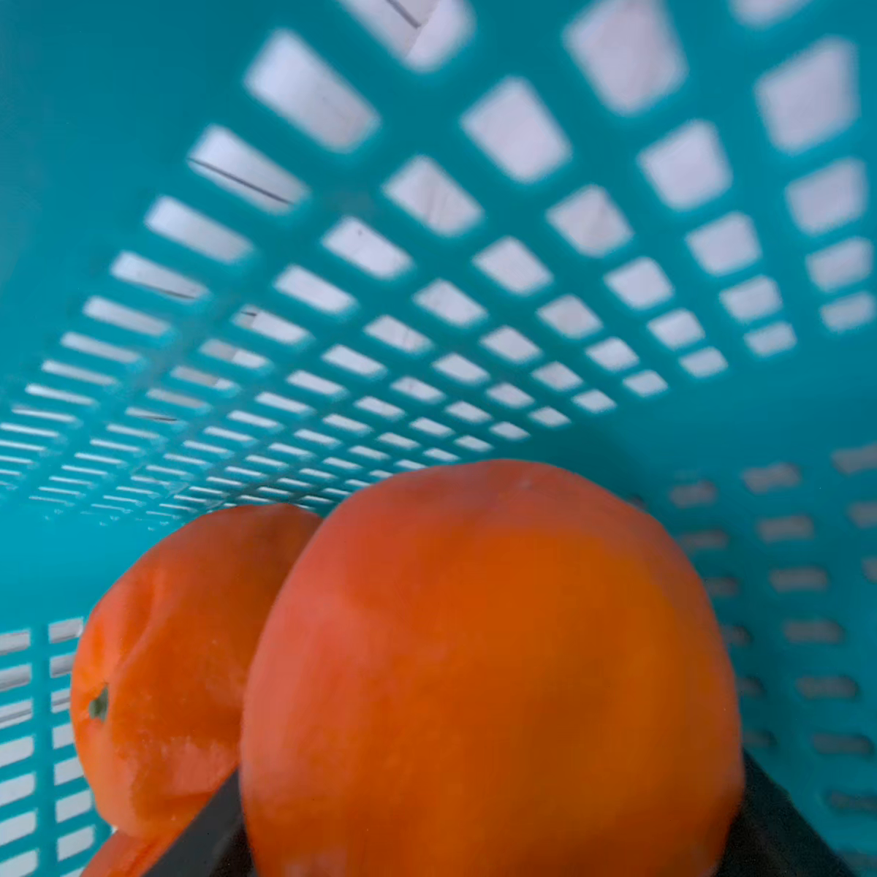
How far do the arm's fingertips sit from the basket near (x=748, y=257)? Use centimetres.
Close to 8.6 cm.
